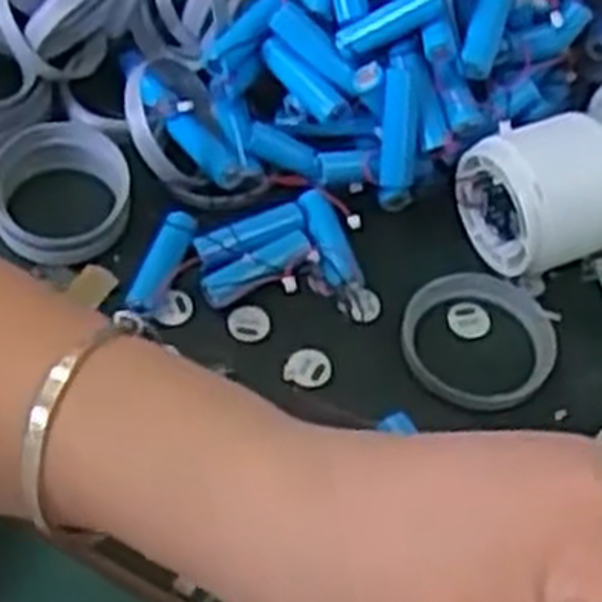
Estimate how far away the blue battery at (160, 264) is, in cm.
48.6
